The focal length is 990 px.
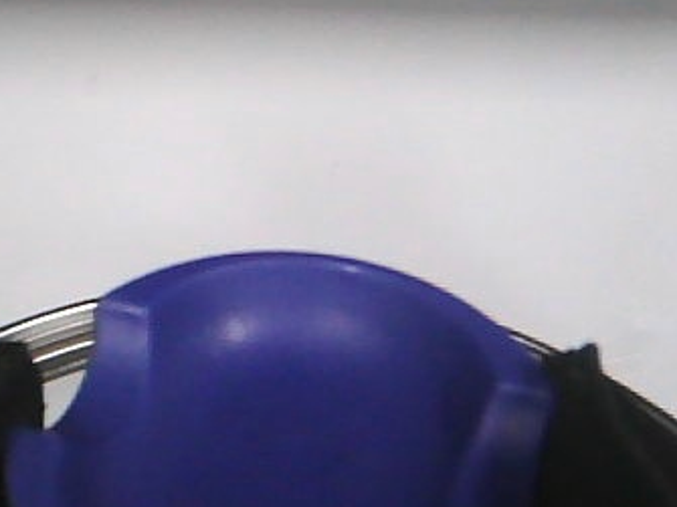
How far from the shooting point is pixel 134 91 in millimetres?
387

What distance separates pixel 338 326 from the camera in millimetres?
132

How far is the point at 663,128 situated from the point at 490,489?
373 mm

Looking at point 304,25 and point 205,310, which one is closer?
point 205,310

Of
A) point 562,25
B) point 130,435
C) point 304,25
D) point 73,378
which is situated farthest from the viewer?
point 562,25

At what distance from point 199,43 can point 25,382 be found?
29.7 centimetres

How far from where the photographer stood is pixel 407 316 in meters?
0.132

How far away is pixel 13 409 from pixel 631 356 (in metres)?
0.448

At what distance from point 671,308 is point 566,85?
135 millimetres

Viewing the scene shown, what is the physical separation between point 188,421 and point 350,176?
312mm

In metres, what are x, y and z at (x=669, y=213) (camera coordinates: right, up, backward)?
(0.154, 0.020, -0.474)

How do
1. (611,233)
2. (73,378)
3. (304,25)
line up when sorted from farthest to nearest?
(611,233), (304,25), (73,378)

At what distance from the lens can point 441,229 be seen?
451 millimetres

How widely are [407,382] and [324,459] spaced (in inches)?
0.56

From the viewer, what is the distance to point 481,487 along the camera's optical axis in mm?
112

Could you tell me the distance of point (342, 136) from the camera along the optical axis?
1.372ft

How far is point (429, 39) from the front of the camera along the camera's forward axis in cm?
40.7

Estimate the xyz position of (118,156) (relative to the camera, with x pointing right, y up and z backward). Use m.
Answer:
(-0.089, 0.039, -0.399)

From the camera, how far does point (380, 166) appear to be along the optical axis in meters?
0.429

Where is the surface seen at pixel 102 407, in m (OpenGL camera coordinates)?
(-0.027, -0.017, -0.116)

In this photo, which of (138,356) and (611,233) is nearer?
(138,356)

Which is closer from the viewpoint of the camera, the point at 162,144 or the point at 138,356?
the point at 138,356

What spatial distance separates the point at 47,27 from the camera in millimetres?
366
